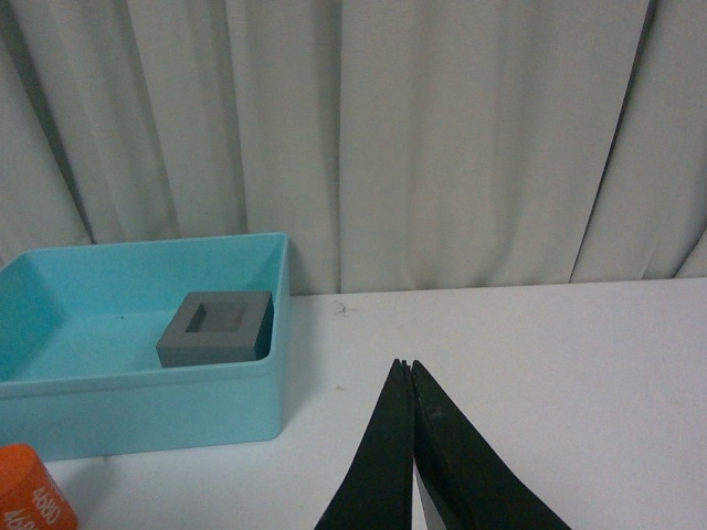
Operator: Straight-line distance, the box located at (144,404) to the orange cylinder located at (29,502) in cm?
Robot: 9.3cm or so.
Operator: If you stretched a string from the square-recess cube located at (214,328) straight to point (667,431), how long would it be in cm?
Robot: It comes to 44.4cm.
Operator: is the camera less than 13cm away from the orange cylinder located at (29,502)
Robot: No.
